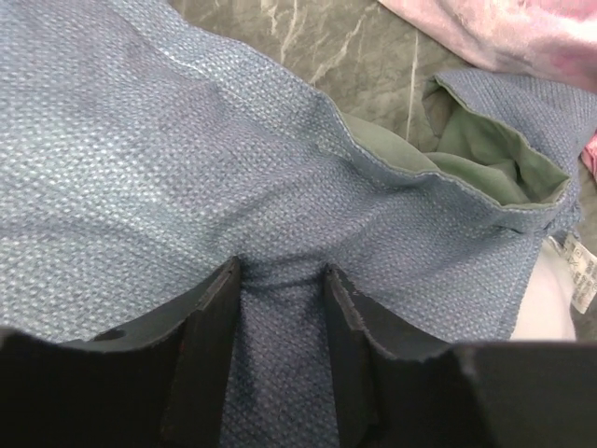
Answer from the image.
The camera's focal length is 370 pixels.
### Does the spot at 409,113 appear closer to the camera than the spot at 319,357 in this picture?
No.

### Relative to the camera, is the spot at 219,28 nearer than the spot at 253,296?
No.

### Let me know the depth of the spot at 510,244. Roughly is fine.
15 cm.

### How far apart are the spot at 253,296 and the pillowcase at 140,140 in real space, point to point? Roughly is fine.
7 cm.

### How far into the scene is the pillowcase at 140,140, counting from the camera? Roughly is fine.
14 cm.

